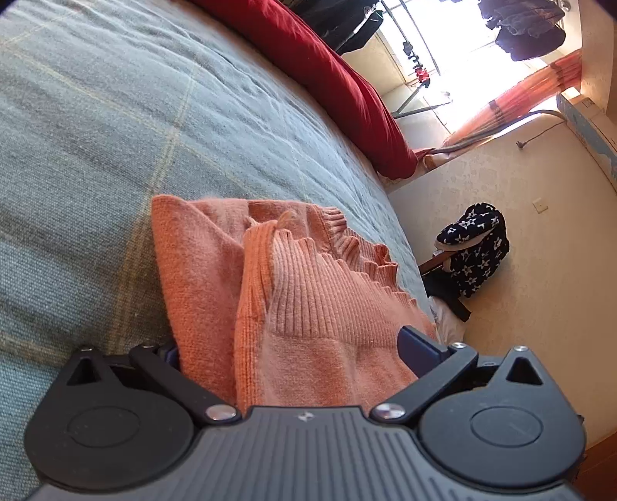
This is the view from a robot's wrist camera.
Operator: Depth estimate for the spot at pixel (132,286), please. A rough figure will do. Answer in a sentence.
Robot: From the viewpoint of this photo, the spot at pixel (132,286) is 108 millimeters away.
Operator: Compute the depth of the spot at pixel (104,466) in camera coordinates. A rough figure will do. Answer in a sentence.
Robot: The spot at pixel (104,466) has a depth from the camera of 37 millimeters.
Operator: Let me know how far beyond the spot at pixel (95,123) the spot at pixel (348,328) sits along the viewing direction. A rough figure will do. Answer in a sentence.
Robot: The depth of the spot at pixel (348,328) exceeds that of the spot at pixel (95,123) by 79 millimeters.
